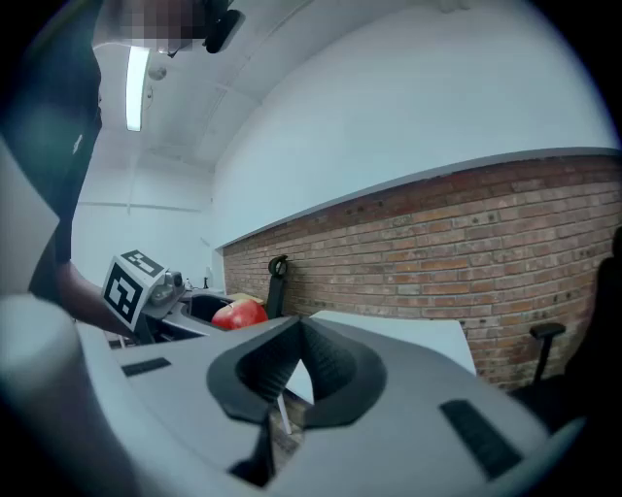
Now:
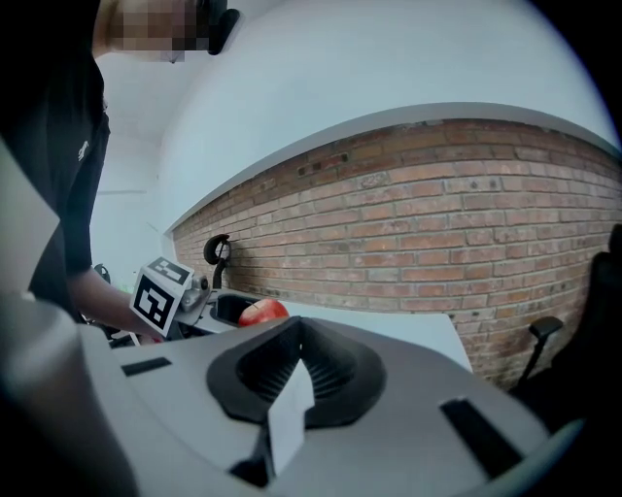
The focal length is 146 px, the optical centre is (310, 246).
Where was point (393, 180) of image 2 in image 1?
[415, 220]
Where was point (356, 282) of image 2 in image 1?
[388, 296]
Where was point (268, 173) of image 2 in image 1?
[322, 211]
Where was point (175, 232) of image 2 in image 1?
[226, 249]
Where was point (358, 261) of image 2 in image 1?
[390, 279]
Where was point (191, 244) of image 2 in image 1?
[244, 260]
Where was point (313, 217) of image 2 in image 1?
[357, 246]
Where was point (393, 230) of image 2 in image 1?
[415, 257]
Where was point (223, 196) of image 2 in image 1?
[281, 225]
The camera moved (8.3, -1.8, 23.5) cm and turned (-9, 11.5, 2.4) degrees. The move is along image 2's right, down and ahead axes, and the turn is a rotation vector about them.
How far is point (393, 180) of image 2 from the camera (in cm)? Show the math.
In image 1: (415, 220)
Lens distortion: too large to triangulate
Depth by eye ~ 43.6 cm
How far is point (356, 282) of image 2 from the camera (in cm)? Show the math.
In image 1: (388, 296)
Lens distortion: too large to triangulate
Depth by eye ~ 55.2 cm
